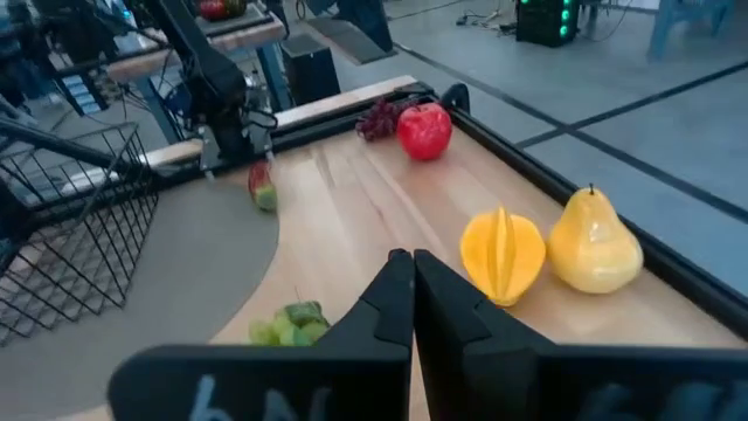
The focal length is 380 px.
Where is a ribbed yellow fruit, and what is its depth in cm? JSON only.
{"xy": [503, 246], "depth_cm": 33.5}
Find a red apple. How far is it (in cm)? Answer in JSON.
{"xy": [424, 123], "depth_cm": 53.6}
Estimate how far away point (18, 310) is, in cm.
44.9
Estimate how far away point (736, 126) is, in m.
2.05
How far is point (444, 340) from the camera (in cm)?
7.0
